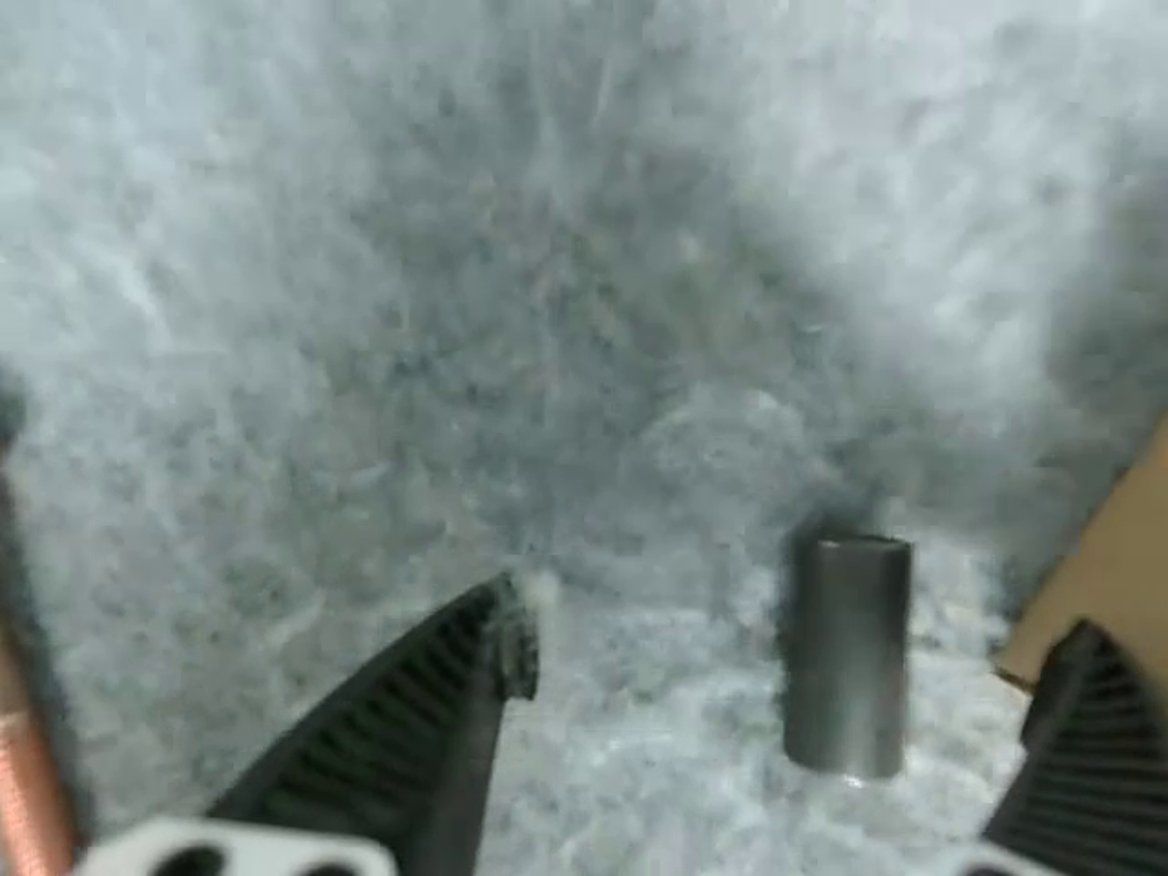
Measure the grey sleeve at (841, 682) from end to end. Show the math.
Physical size ≈ 3.9 cm
Opposite edges: (838, 773), (848, 532)
Apparent size = √((848 - 838)² + (773 - 532)²) = 241 px
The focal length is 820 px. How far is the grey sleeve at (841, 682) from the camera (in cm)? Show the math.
Depth = focal length × physical size / apparent size = 820 × 3.9 / 241 = 13.3 cm
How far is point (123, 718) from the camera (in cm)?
13.0
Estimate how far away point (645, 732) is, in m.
0.138
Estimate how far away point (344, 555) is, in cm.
13.4
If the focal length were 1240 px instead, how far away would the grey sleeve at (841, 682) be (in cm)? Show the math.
Depth = focal length × physical size / apparent size = 1240 × 3.9 / 241 = 20.1 cm
